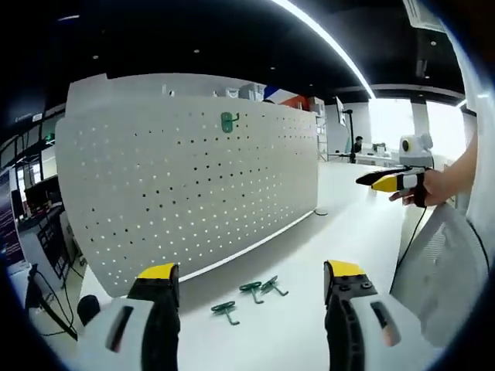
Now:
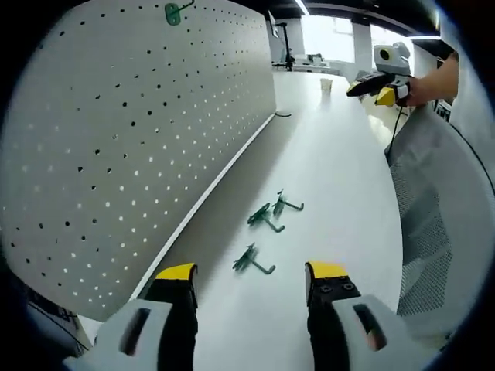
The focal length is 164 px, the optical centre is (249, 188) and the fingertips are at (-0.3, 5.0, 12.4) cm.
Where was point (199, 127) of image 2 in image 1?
[232, 202]
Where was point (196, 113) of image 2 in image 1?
[232, 191]
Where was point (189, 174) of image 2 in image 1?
[214, 233]
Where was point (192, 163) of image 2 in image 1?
[219, 226]
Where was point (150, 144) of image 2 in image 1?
[192, 201]
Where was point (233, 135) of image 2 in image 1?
[262, 217]
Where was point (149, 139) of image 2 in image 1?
[192, 198]
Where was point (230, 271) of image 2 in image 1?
[209, 311]
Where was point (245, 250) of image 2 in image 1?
[225, 302]
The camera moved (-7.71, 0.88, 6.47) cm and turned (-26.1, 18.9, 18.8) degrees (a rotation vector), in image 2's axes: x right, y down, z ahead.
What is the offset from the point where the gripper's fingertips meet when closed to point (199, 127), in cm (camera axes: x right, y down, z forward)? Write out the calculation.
In image 1: (232, 202)
Lens distortion: too large to triangulate
Depth by eye ≈ 23.6 cm
Right of the camera ≈ -8.0 cm
Down from the camera ≈ -9.6 cm
From the fingertips = (right, down, depth) - fingertips = (-8.0, -9.6, 23.6) - (-0.3, 5.0, 12.4) = (-7.7, -14.6, 11.2) cm
If I closed now, would that point be between the fingertips? no
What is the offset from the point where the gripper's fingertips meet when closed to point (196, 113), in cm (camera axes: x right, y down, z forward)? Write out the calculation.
In image 1: (232, 191)
Lens distortion: too large to triangulate
Depth by eye ≈ 22.2 cm
Right of the camera ≈ -8.2 cm
Down from the camera ≈ -11.5 cm
From the fingertips = (right, down, depth) - fingertips = (-8.2, -11.5, 22.2) - (-0.3, 5.0, 12.4) = (-7.9, -16.5, 9.8) cm
If I closed now, would that point be between the fingertips? no
